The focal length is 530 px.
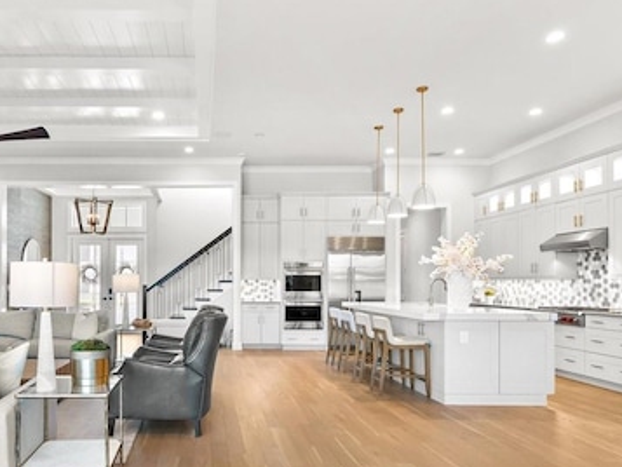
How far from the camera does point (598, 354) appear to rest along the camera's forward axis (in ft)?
21.2

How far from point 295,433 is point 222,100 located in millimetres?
3943

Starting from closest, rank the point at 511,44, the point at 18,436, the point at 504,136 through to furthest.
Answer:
the point at 18,436, the point at 511,44, the point at 504,136

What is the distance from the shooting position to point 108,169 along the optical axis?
8.66 meters

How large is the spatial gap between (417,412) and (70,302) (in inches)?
135

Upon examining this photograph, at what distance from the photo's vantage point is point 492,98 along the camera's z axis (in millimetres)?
6793

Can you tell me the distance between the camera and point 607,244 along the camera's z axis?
6866 mm

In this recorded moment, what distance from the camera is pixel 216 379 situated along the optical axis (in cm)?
633

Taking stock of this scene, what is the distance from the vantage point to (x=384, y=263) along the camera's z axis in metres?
9.51

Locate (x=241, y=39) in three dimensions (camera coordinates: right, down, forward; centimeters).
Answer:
(-65, -172, 485)

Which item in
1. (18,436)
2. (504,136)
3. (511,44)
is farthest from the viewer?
(504,136)

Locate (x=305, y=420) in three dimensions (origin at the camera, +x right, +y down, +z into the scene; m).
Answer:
(-0.06, 1.63, 4.52)

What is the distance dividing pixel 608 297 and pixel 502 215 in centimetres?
219

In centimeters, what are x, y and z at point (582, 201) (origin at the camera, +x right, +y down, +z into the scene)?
(327, -35, 727)

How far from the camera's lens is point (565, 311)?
274 inches

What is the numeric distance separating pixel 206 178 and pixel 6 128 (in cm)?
322

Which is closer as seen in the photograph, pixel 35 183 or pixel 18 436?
pixel 18 436

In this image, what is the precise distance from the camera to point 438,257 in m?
6.00

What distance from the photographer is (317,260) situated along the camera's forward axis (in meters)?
9.52

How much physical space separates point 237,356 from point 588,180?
5302 mm

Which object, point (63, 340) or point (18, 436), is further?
point (63, 340)

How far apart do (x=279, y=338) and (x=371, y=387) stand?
348 centimetres

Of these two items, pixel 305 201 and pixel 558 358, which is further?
pixel 305 201
